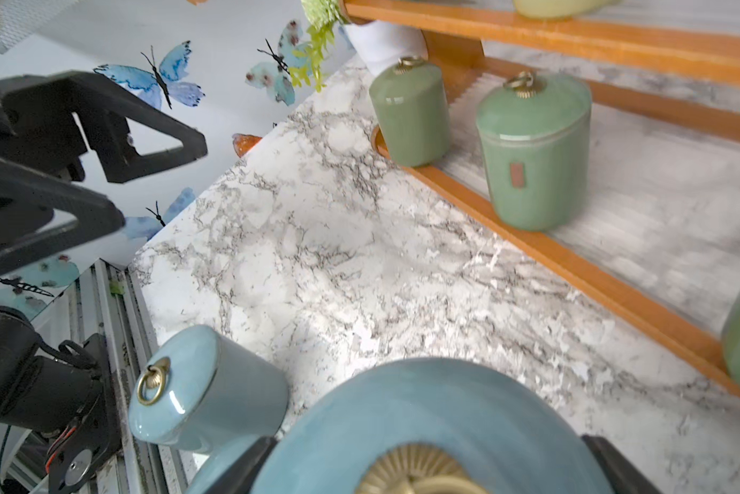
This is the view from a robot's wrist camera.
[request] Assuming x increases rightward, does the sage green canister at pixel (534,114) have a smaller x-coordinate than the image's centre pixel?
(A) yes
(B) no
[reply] B
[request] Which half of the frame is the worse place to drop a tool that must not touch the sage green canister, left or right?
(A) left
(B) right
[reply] B
